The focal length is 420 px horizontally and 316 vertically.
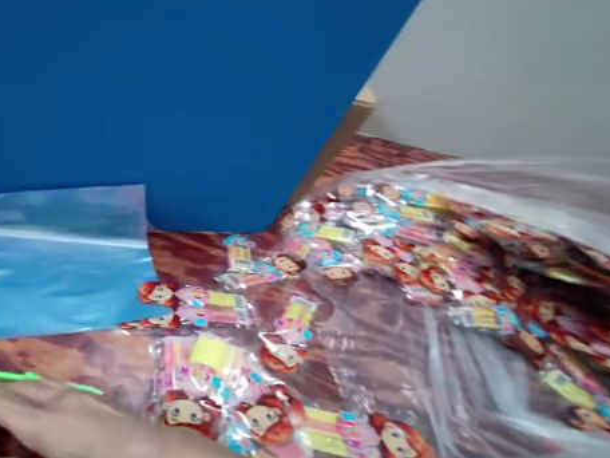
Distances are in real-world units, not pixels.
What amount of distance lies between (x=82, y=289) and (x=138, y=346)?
0.12 m

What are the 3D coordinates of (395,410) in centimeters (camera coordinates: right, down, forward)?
(8.6, 26.4, 54.0)

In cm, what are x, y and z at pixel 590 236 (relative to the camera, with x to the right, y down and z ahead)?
(41.9, 1.1, 86.4)

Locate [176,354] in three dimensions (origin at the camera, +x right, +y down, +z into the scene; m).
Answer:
(-0.140, 0.184, 0.454)

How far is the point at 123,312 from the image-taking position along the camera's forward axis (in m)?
0.48

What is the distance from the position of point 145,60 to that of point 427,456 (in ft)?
2.41

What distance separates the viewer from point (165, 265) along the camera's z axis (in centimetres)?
56.9

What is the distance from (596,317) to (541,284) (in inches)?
3.02

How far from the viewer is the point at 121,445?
0.23m

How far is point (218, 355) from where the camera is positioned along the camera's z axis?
48.2 cm

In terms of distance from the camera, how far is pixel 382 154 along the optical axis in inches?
46.70

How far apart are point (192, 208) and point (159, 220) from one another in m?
0.06

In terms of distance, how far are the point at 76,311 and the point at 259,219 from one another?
332mm

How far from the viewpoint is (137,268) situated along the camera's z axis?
545mm

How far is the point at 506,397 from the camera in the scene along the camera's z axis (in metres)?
0.60

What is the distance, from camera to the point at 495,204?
842 mm

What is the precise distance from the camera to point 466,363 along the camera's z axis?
0.64 metres
